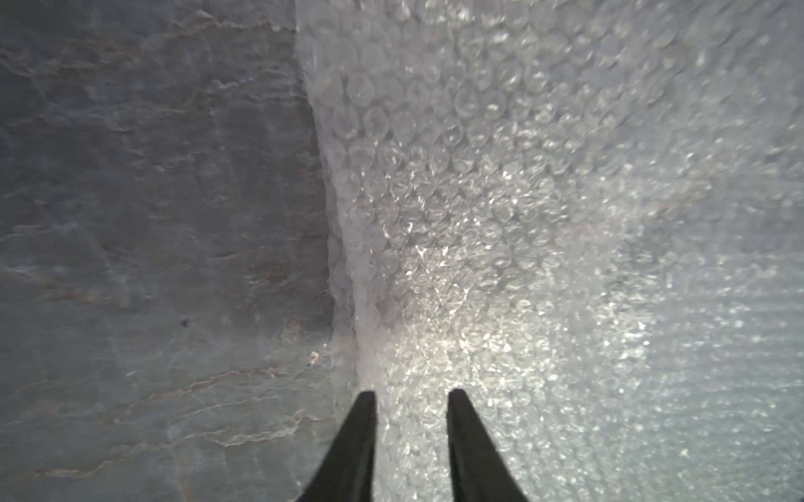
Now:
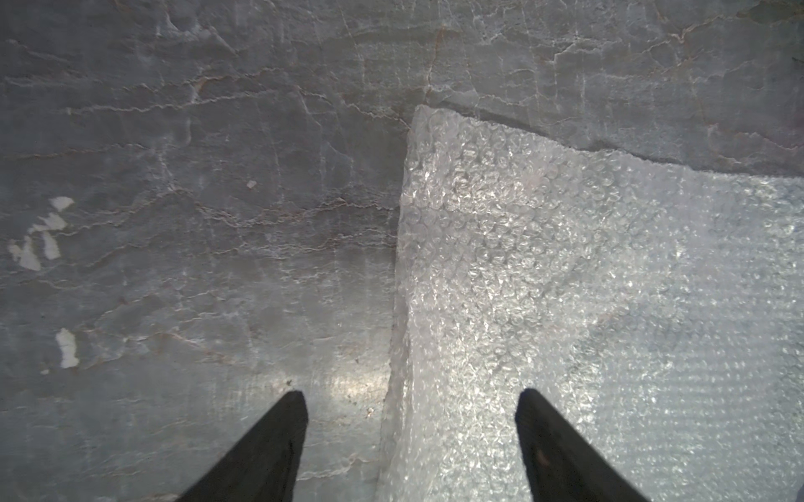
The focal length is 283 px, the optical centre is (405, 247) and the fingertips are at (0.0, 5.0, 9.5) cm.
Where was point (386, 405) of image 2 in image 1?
[335, 347]
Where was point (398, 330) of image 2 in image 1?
[337, 237]
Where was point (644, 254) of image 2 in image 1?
[751, 87]
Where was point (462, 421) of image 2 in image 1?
[448, 365]
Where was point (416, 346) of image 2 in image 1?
[362, 254]
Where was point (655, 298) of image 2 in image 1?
[757, 167]
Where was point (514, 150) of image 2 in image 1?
out of view
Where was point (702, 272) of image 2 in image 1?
out of view
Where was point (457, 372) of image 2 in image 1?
[435, 297]
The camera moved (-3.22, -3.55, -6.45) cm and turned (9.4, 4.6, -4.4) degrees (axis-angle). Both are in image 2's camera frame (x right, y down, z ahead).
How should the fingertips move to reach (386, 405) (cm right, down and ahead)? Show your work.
In image 1: (335, 347)
Lens distortion: small
Without the rotation = (335, 347) rotated by (-9.4, -4.6, 4.4) degrees = (294, 399)
Disparity in x = 294 - 386 = -92 px
Pixels from centre = 294 - 405 = -111 px
Depth = (focal length · move right - pixels from centre · move ahead) / disparity = (283 · (-3.22) - (-111) · (-6.45)) / (-92) = (-911.26 - 715.95) / (-92) = -1627.21 / (-92) = 17.7 cm
Right of the camera ≈ -1.2 cm
Down from the camera ≈ 9.3 cm
From the fingertips = (right, down, depth) - fingertips = (-1.2, 9.3, 17.7) - (0.0, 5.0, 9.5) = (-1.2, 4.3, 8.2) cm
If I closed now, would that point be between the fingertips? no
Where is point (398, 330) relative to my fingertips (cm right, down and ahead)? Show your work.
In image 1: (337, 237)
Lens distortion: small
Without the rotation = (337, 237) rotated by (-9.4, -4.6, 4.4) degrees = (311, 278)
Disparity in x = 311 - 398 = -87 px
Pixels from centre = 311 - 405 = -94 px
Depth = (focal length · move right - pixels from centre · move ahead) / disparity = (283 · (-3.22) - (-94) · (-6.45)) / (-87) = (-911.26 - 606.3) / (-87) = -1517.56 / (-87) = 17.4 cm
Right of the camera ≈ -0.4 cm
Down from the camera ≈ 4.8 cm
From the fingertips = (right, down, depth) - fingertips = (-0.4, 4.8, 17.4) - (0.0, 5.0, 9.5) = (-0.4, -0.2, 7.9) cm
If I closed now, would that point be between the fingertips? no
